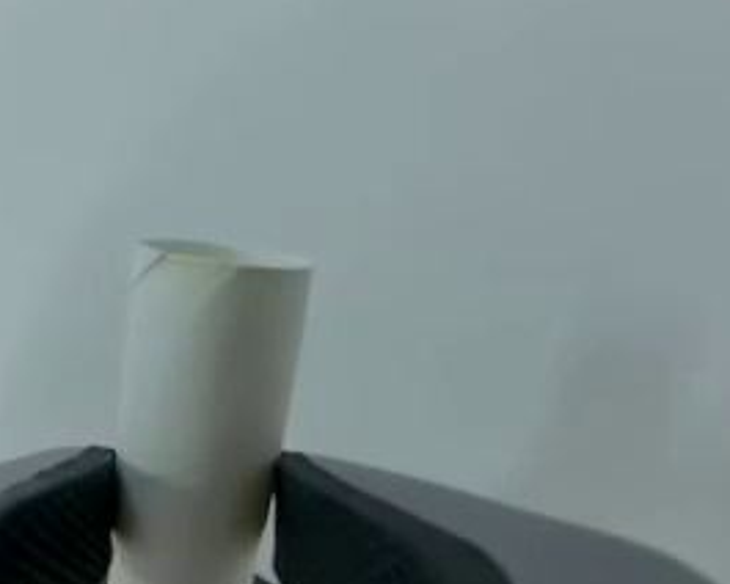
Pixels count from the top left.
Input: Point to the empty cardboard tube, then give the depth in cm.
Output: (210, 428), 9.2 cm
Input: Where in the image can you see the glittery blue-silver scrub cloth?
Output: No glittery blue-silver scrub cloth in view, so I can't say.
